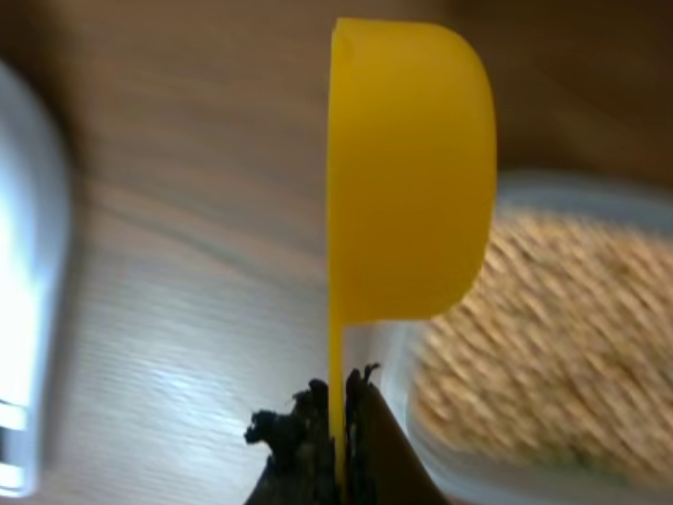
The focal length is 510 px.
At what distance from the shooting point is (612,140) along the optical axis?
0.229 metres

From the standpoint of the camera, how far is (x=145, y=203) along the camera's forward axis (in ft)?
0.778

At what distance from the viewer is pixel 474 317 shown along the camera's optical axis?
195 mm

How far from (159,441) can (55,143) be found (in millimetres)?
156

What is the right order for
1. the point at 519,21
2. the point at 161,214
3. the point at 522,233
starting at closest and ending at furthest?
the point at 522,233 → the point at 519,21 → the point at 161,214

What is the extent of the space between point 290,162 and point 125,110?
78 millimetres

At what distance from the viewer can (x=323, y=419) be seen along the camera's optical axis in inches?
3.38

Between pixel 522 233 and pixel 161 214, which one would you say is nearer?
pixel 522 233

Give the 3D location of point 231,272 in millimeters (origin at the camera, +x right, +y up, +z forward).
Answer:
(-50, -10, 245)

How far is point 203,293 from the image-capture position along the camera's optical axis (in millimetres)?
247

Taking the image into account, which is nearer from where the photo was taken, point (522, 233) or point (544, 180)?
point (522, 233)

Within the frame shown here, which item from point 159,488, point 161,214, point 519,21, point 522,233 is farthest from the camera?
point 159,488

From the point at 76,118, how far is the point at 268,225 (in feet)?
0.327

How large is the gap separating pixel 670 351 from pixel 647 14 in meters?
0.141

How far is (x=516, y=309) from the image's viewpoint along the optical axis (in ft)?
0.644

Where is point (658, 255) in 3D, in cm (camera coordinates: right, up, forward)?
(12.1, -0.1, 19.4)

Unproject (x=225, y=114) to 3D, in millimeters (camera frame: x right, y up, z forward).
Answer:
(-50, 62, 228)

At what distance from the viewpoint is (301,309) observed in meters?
0.248

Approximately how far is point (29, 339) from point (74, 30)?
0.458ft

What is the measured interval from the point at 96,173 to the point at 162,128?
3.8 centimetres

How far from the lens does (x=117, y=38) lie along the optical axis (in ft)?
0.723

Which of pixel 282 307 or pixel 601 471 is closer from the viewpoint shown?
pixel 601 471

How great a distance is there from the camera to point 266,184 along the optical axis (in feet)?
0.770
